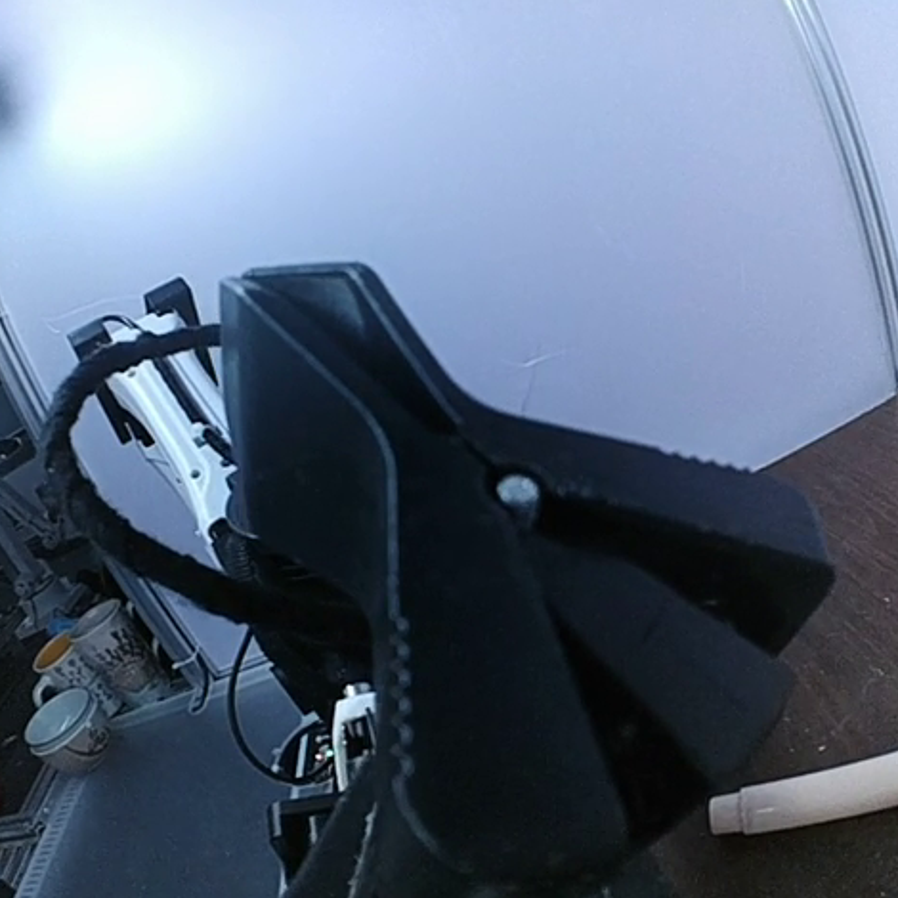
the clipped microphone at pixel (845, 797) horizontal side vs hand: right
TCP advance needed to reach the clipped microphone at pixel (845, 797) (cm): 12
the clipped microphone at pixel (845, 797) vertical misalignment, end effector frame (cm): 22 down
